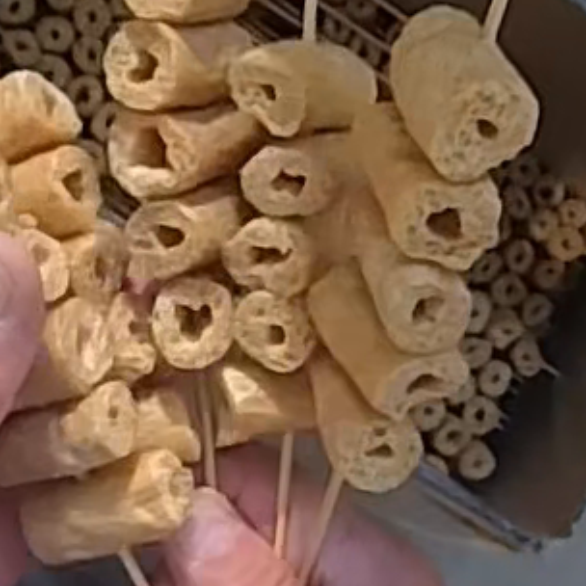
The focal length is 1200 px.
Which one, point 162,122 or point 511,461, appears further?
point 511,461

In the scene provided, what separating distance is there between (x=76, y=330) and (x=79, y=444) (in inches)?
0.95

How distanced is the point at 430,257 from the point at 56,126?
0.09m

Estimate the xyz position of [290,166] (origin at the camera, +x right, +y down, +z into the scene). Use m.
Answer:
(-0.001, -0.026, 0.252)

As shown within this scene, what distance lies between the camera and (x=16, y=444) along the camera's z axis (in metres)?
0.27

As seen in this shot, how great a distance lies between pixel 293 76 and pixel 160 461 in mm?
90

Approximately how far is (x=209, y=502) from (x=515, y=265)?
415 mm

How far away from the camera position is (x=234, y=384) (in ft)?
0.89

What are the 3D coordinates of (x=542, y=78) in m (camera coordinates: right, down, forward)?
(0.136, -0.116, 0.663)

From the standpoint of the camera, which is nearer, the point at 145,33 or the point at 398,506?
the point at 145,33

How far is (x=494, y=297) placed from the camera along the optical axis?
671 millimetres

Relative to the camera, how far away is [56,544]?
274 millimetres

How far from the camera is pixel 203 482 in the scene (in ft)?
0.96

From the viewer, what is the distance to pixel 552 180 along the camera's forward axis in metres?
0.68

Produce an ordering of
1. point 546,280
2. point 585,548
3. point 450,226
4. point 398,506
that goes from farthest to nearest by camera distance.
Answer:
point 585,548, point 546,280, point 398,506, point 450,226

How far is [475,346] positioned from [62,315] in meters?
0.40

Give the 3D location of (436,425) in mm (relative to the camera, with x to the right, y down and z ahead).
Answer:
(74, 68, 618)

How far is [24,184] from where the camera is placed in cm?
25.6

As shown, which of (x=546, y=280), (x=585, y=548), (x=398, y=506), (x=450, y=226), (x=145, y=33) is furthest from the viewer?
(x=585, y=548)

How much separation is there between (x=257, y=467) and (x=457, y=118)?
0.12 metres

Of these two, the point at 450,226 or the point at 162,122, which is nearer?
the point at 450,226

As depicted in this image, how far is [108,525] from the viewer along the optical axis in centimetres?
26.9

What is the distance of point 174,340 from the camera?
266 millimetres
